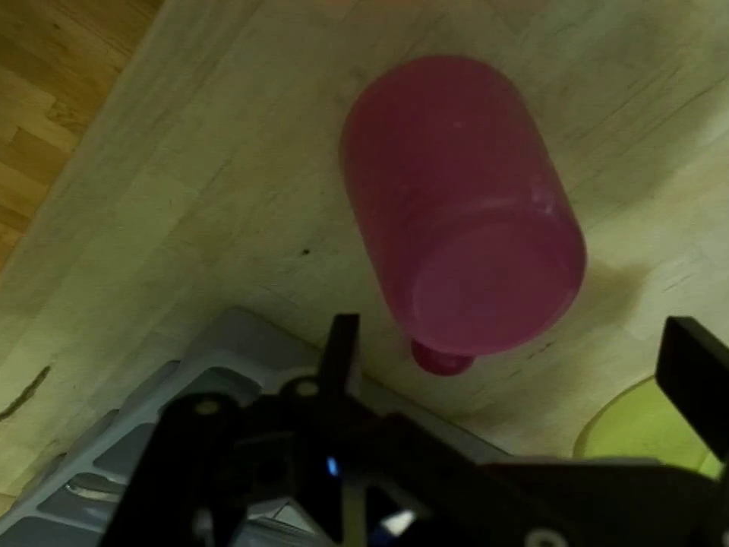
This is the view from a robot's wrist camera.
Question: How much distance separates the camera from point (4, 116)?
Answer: Point (4, 116) sits about 1201 mm away.

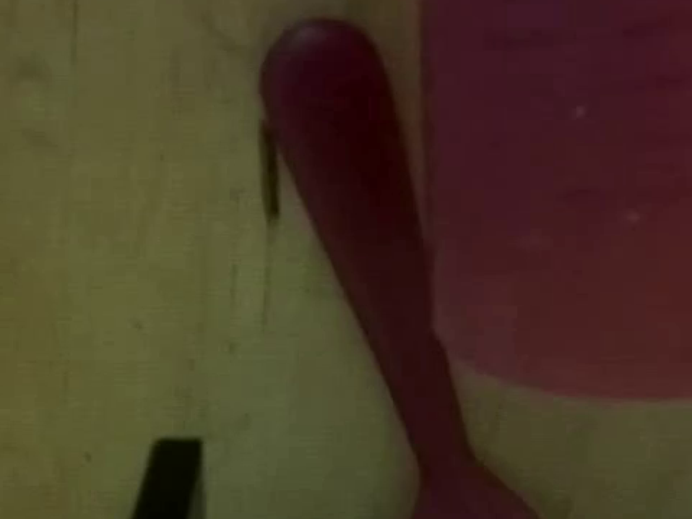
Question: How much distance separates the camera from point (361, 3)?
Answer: Point (361, 3) sits about 189 mm away.

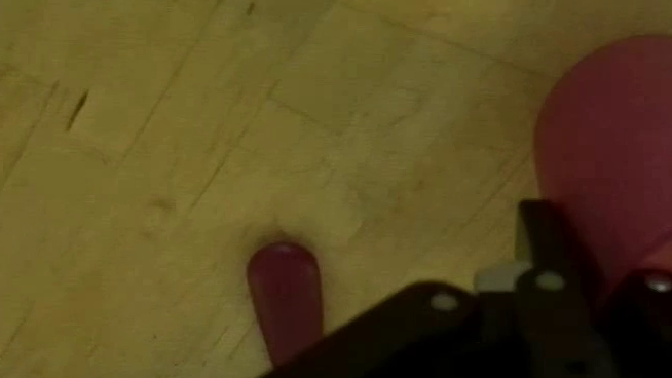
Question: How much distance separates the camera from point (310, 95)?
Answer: Point (310, 95) sits about 207 mm away.

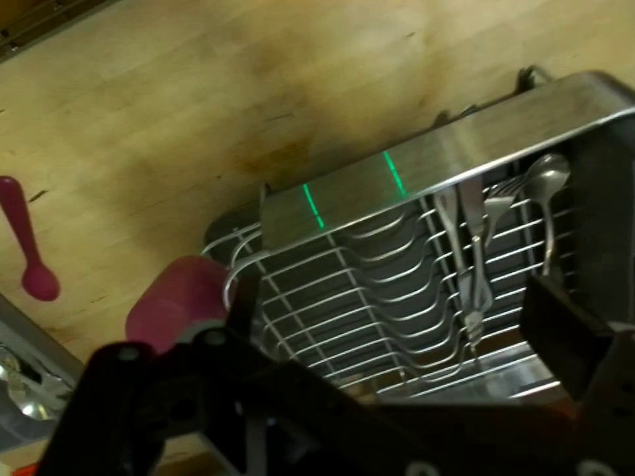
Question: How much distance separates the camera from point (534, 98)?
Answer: Point (534, 98) sits about 368 mm away.

